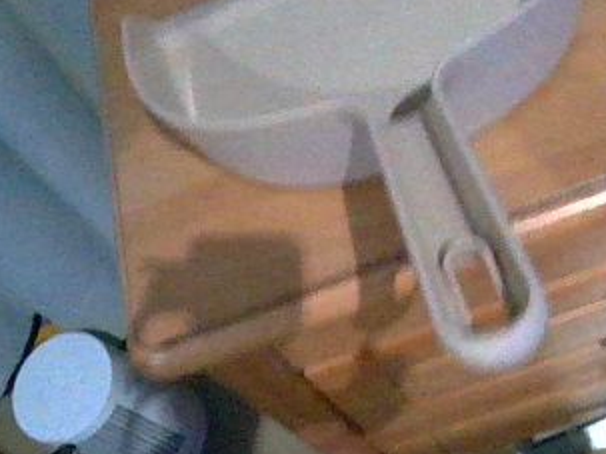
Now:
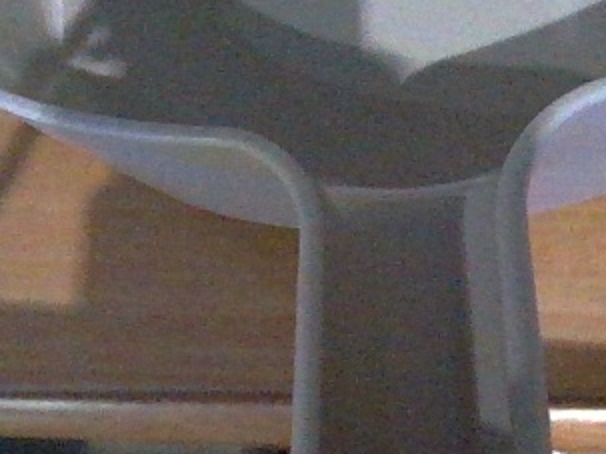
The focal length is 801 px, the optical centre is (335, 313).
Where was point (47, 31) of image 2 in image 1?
[189, 127]
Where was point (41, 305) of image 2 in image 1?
[220, 274]
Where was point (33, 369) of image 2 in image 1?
[226, 306]
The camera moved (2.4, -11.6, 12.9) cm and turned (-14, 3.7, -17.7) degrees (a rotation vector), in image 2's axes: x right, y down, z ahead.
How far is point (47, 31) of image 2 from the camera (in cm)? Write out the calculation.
Match in image 1: (189, 127)
Lens distortion: small
With the camera's turn undone = (189, 127) rotated by (14, -3.7, 17.7) degrees = (221, -147)
Shift in y = -147 - 31 = -178 px
Pixels from centre = -147 - 313 = -460 px
Depth = (focal length * move down - pixels from centre * move ahead) / shift = (801 * (-11.6) - (-460) * 12.9) / (-178) = (-9291.6 - (-5934)) / (-178) = -3357.6 / (-178) = 18.9 cm
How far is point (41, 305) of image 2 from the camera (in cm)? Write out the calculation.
Match in image 1: (220, 274)
Lens distortion: small
With the camera's turn undone = (220, 274) rotated by (14, -3.7, 17.7) degrees = (210, 29)
Shift in y = 29 - 305 = -276 px
Pixels from centre = 29 - 313 = -284 px
Depth = (focal length * move down - pixels from centre * move ahead) / shift = (801 * (-11.6) - (-284) * 12.9) / (-276) = (-9291.6 - (-3663.6)) / (-276) = -5628 / (-276) = 20.4 cm
